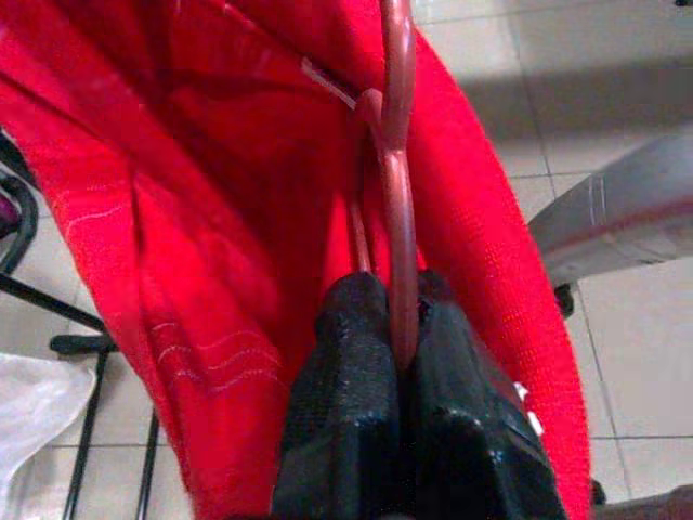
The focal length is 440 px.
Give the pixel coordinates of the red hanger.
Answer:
[394,164]

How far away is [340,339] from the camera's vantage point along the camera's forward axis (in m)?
0.066

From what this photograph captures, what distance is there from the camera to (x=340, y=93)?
0.121 meters

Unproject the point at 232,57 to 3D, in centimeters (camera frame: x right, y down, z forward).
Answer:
(-4.2, -7.5, 15.5)

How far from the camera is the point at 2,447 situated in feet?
1.976

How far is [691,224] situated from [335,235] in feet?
1.091

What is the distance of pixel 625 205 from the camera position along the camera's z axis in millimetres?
370

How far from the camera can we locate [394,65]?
0.211ft

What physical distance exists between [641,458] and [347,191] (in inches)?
33.53

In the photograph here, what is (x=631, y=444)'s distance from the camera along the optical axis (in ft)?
2.446

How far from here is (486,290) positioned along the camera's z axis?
0.306ft

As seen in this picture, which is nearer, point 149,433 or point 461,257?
point 461,257

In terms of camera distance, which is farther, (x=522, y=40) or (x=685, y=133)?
(x=522, y=40)

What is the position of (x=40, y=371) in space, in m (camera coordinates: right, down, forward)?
(-0.416, 0.142, 0.585)

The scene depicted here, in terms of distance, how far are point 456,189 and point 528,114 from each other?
1007 mm

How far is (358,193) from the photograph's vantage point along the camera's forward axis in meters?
0.134

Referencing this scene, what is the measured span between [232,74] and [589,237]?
36.6 cm
